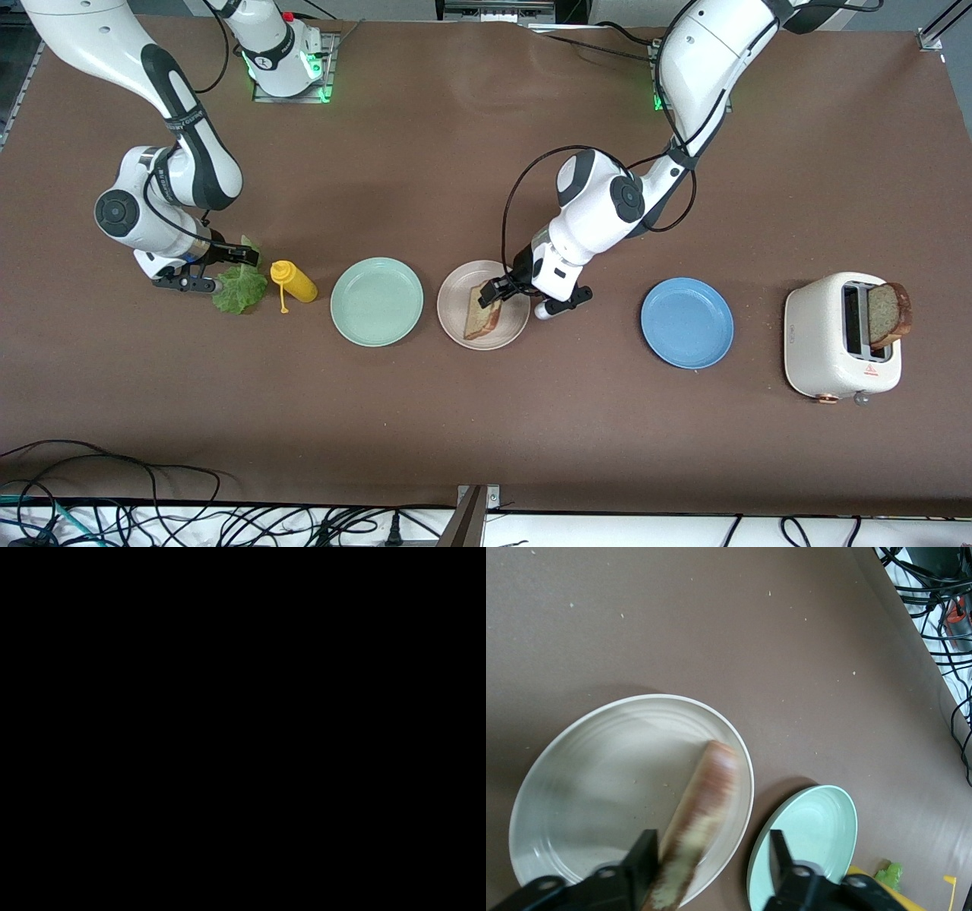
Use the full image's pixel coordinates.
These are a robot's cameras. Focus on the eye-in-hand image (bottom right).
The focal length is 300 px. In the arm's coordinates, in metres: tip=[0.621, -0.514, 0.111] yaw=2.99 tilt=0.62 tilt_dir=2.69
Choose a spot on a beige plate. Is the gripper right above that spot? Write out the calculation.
Beige plate: at (599, 775)
Going straight down, the gripper lands at: (707, 838)
Error right in the image ≈ -0.036 m
Error up in the image ≈ 0.013 m
Image right, in the arm's axes = (cos(yaw), sin(yaw)) = (cos(2.99), sin(2.99)) = (-0.989, 0.151)
Image up, in the arm's axes = (-sin(yaw), cos(yaw)) = (-0.151, -0.989)
Move = error right * image right + error up * image up = -0.036 * (-0.989, 0.151) + 0.013 * (-0.151, -0.989) = (0.034, -0.018) m
Target = tip + move = (0.621, -0.514) + (0.034, -0.018) = (0.655, -0.532) m
Distance to move = sqrt(0.034^2 + (-0.018)^2) = 0.038 m
Lined up (within 0.02 m)? 0.038 >= 0.02, so no
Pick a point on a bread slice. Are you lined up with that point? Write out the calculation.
Bread slice: at (702, 805)
Going straight down, the gripper lands at: (707, 838)
Error right in the image ≈ 0.004 m
Error up in the image ≈ 0.015 m
Image right, in the arm's axes = (cos(yaw), sin(yaw)) = (cos(2.99), sin(2.99)) = (-0.989, 0.151)
Image up, in the arm's axes = (-sin(yaw), cos(yaw)) = (-0.151, -0.989)
Move = error right * image right + error up * image up = 0.004 * (-0.989, 0.151) + 0.015 * (-0.151, -0.989) = (-0.006, -0.014) m
Target = tip + move = (0.621, -0.514) + (-0.006, -0.014) = (0.615, -0.528) m
Distance to move = sqrt((-0.006)^2 + (-0.014)^2) = 0.015 m
Lined up (within 0.02 m)? 0.015 < 0.02, so yes
